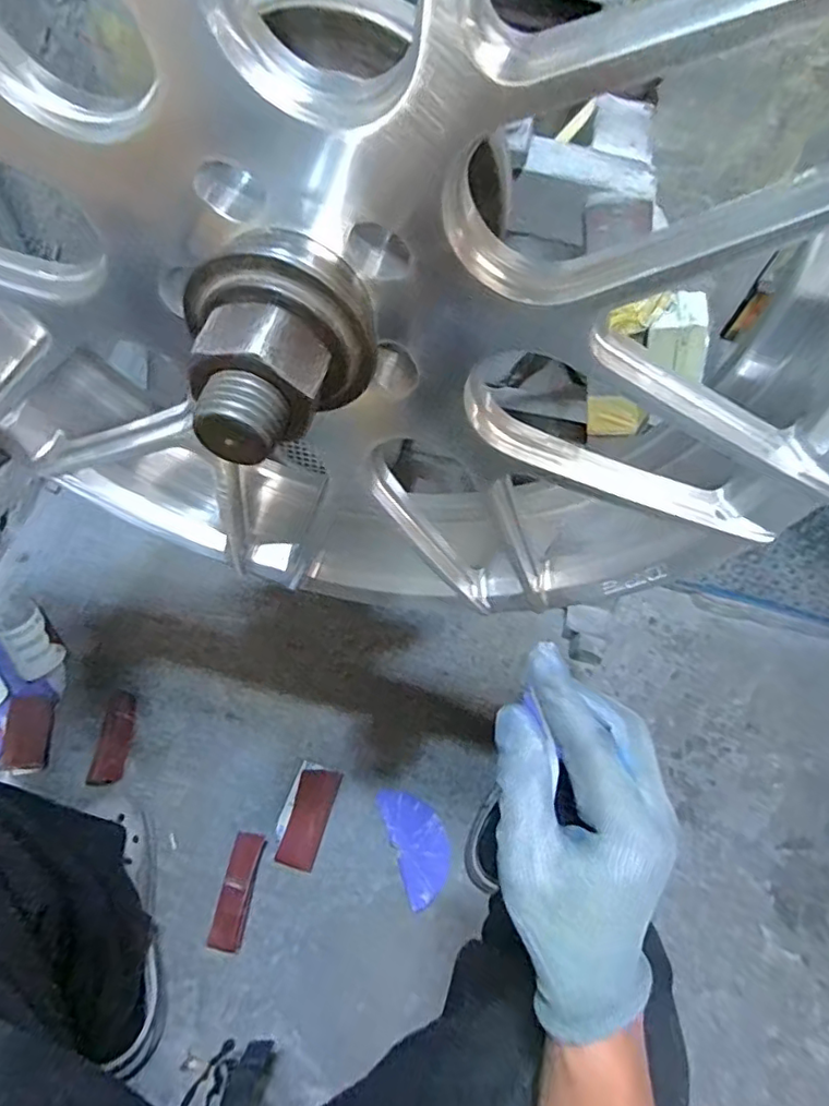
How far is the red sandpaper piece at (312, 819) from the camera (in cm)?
80.5
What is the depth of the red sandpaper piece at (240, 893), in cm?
75.5
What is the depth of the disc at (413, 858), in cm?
81.0
